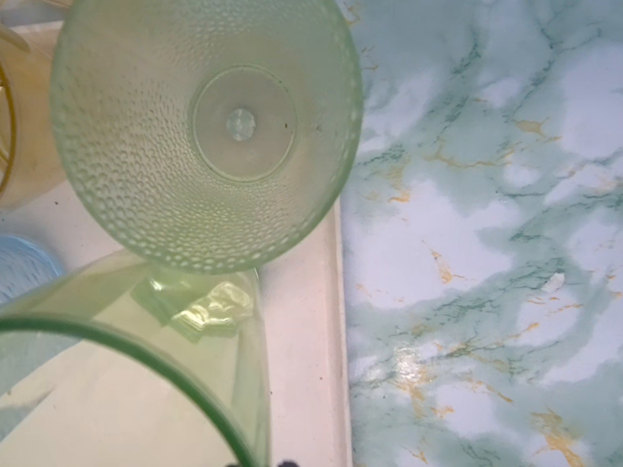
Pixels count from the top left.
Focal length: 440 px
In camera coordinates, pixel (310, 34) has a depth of 4 in.
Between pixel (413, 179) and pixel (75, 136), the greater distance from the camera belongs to pixel (413, 179).
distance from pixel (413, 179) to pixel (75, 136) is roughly 6 in
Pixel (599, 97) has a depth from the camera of 8 in.
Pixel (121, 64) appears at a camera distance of 4 in.
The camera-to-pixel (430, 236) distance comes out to 9 in.
